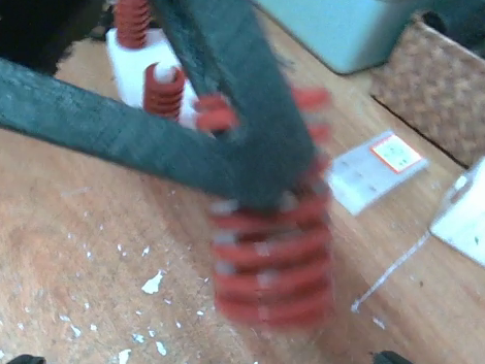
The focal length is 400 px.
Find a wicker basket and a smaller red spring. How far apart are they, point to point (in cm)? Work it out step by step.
Wicker basket: at (471, 107), depth ≈ 34.9 cm
Smaller red spring: at (163, 92), depth ≈ 28.0 cm
Difference in the image plane ≈ 26.3 cm
Depth difference = 34.9 - 28.0 = 6.9 cm
Straight-line distance = sqrt(difference in the image plane^2 + depth difference^2) = sqrt(26.3^2 + 6.9^2) = 27.2 cm
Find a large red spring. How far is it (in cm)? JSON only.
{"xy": [273, 257], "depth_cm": 7.7}
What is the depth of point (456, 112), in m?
0.359
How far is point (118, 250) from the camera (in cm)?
27.5
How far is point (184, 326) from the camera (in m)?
0.253
